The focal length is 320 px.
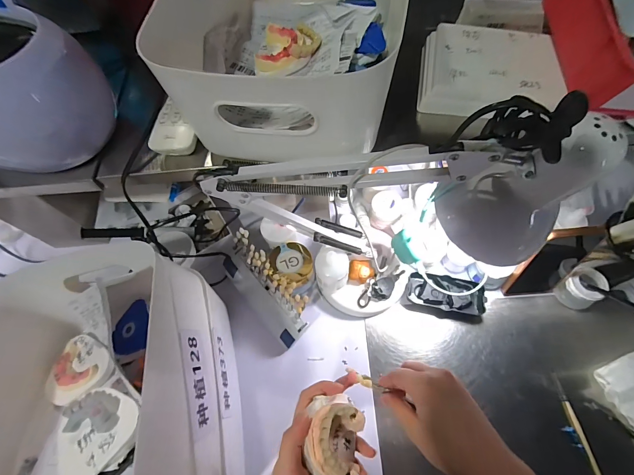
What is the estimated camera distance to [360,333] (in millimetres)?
487

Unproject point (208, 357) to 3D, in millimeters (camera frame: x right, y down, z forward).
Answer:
(-120, 134, 357)

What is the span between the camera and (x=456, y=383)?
279 mm

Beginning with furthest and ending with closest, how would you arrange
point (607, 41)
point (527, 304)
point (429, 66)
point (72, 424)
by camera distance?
point (527, 304)
point (429, 66)
point (72, 424)
point (607, 41)

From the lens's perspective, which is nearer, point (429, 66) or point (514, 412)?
point (429, 66)

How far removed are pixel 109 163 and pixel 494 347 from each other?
0.560 meters

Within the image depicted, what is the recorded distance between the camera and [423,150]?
0.268 m

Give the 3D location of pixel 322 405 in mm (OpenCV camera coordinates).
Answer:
(5, 159, 304)

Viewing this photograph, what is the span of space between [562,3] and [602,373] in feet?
1.485

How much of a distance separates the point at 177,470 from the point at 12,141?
351 mm

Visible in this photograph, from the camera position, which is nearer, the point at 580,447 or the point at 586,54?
the point at 586,54

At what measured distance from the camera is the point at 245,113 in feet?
1.178

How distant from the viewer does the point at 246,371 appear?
18.24 inches

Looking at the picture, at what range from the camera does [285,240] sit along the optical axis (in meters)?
0.497

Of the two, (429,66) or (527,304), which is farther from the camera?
(527,304)

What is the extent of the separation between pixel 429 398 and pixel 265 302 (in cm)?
27.8

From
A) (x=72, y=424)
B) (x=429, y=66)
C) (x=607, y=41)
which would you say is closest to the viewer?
(x=607, y=41)

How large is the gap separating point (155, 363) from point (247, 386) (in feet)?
0.753

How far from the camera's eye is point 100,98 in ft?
1.108

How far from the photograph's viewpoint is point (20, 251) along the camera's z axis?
24.09 inches

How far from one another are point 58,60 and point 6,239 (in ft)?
1.599

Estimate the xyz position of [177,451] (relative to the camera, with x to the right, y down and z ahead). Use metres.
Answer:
(-0.110, 0.169, 0.253)

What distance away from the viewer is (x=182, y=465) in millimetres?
257
